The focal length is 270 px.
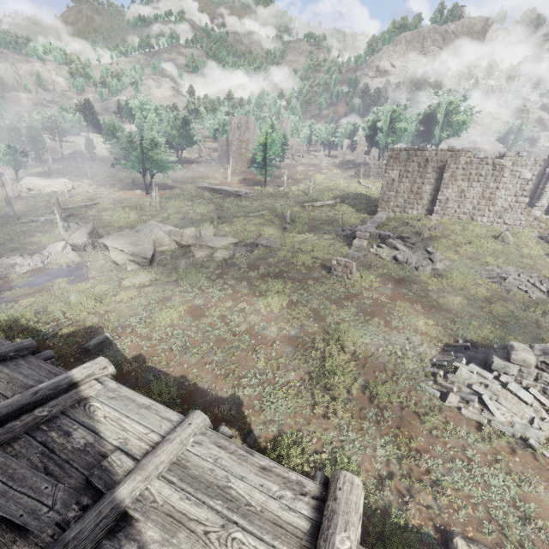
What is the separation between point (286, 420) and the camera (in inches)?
345

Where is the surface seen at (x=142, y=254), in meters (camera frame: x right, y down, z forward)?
(-9.24, -1.41, 19.27)

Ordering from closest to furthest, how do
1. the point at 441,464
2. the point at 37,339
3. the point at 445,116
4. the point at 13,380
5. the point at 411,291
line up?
the point at 13,380 → the point at 441,464 → the point at 37,339 → the point at 411,291 → the point at 445,116

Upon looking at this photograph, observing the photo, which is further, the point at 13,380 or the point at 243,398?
the point at 243,398

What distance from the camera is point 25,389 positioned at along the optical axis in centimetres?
435

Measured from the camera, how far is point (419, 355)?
1149cm

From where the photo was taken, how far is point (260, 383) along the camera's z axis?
10.0 meters

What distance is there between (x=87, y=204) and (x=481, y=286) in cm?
4585

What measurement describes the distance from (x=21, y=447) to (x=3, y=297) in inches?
695

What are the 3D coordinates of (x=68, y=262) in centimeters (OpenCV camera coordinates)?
(-1531, -92, 2038)

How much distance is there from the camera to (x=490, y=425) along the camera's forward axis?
28.7 ft

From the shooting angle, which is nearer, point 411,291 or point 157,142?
point 411,291

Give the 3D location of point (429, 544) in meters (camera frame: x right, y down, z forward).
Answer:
(3.51, 6.11, 6.21)

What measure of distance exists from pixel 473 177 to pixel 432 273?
1318 centimetres

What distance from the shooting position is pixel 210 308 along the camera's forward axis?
43.4 feet

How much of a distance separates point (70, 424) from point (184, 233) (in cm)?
2046

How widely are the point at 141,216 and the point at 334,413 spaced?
107ft

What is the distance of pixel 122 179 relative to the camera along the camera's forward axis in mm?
59938

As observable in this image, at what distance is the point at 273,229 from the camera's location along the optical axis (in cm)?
2638

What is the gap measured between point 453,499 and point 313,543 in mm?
6602

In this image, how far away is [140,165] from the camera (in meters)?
44.5

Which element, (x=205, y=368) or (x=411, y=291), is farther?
(x=411, y=291)

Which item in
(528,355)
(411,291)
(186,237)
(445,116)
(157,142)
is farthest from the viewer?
(445,116)
